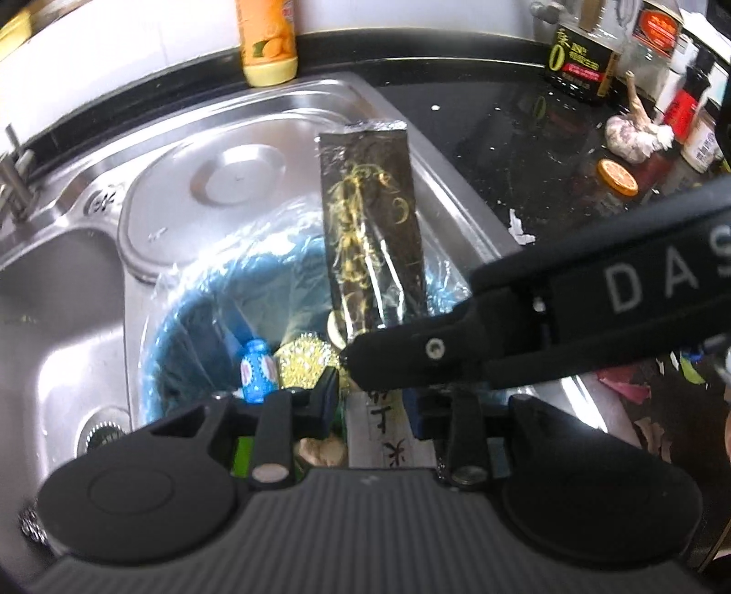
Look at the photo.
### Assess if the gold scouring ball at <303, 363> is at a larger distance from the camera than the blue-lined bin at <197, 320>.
yes

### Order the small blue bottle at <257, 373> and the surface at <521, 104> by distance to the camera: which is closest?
the small blue bottle at <257, 373>

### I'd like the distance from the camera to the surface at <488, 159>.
roughly 9 inches

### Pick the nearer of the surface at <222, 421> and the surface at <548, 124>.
the surface at <222, 421>

